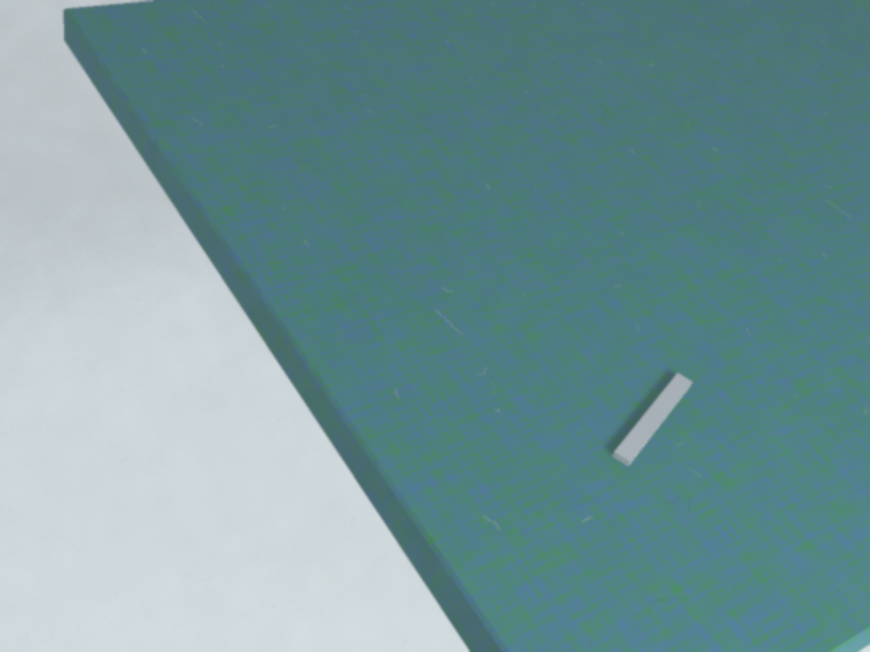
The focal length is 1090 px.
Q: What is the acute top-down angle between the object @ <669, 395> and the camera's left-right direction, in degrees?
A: Approx. 55°
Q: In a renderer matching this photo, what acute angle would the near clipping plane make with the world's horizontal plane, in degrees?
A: Approx. 48°
